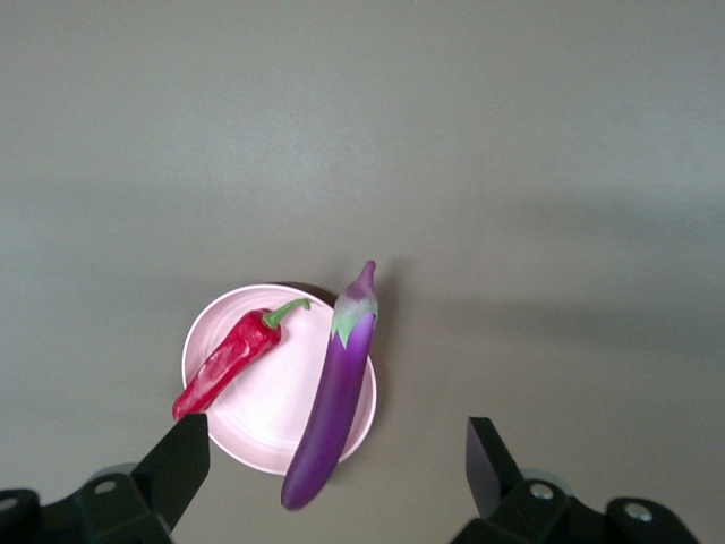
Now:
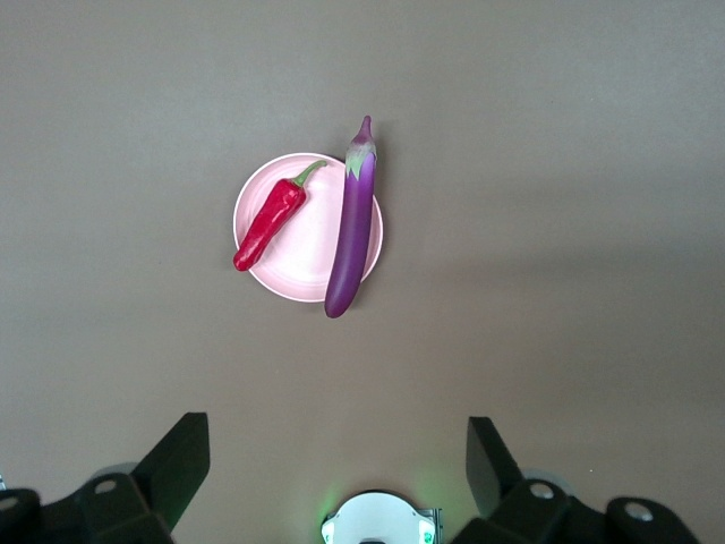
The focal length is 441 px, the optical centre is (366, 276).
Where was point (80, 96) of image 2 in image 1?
[27, 166]
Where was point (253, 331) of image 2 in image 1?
hidden
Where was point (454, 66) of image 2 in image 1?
[509, 199]
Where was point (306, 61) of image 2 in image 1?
[306, 164]
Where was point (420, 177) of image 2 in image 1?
[440, 337]
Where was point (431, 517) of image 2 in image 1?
out of view
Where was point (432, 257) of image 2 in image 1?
[441, 443]
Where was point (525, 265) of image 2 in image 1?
[572, 480]
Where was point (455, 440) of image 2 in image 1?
out of view
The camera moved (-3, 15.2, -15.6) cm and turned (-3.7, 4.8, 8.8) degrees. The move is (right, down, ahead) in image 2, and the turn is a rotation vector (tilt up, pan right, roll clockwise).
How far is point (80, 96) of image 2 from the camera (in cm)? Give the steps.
Match in image 1: (27, 166)
Lens distortion: small
Corrected for the turn = (27, 166) rotated by (3.7, -4.8, -8.8) degrees = (-59, 187)
Disparity in x = -59 − 80 = -139 px
Pixels from centre = -59 − 366 = -425 px
Depth = (focal length × move right − pixels from centre × move ahead) / disparity = (441 × (-3) − (-425) × (-15.6)) / (-139) = (-1323 − 6630) / (-139) = -7953 / (-139) = 57.2 cm
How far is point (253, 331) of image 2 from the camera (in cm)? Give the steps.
Match in image 1: hidden, so can't triangulate
Depth ≈ 65.0 cm
